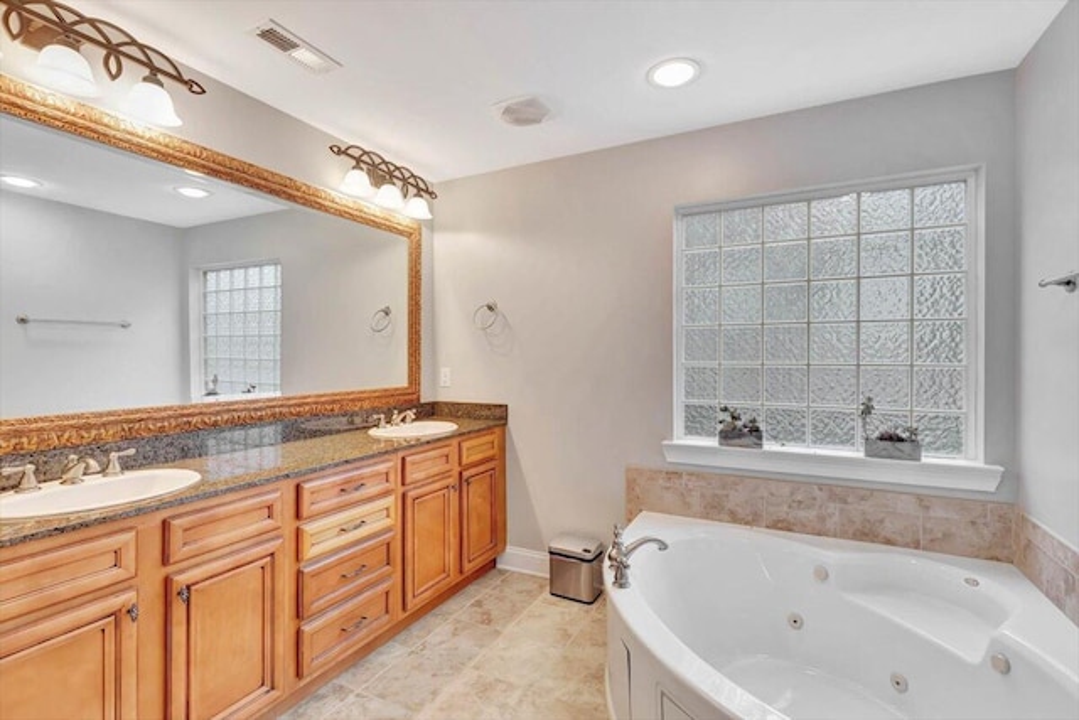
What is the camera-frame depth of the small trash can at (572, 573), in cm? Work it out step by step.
Edges: (575, 534), (575, 602)
True size across the line of sight ≈ 35.9 cm
Size in pixels = 602 - 534 = 68 px
Focal length ≈ 490 px
Depth = focal length * true size / size in pixels = 490 * 35.9 / 68 = 258.7 cm
